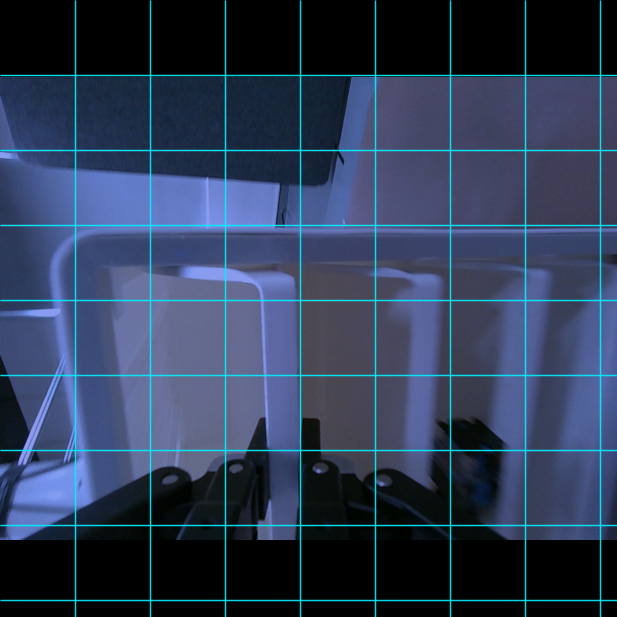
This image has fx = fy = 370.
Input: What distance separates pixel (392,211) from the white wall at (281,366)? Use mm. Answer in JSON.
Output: {"value_mm": 410}
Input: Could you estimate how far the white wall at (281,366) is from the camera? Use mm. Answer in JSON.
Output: {"value_mm": 130}
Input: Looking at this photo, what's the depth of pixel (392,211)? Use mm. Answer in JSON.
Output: {"value_mm": 492}
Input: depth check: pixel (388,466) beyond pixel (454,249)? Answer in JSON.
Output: {"value": true}
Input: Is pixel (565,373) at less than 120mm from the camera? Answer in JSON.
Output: {"value": false}
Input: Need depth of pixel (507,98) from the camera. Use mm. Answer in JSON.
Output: {"value_mm": 309}
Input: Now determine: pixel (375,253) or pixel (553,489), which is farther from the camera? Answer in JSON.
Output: {"value": "pixel (553,489)"}
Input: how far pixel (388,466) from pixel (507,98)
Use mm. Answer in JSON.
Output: {"value_mm": 308}
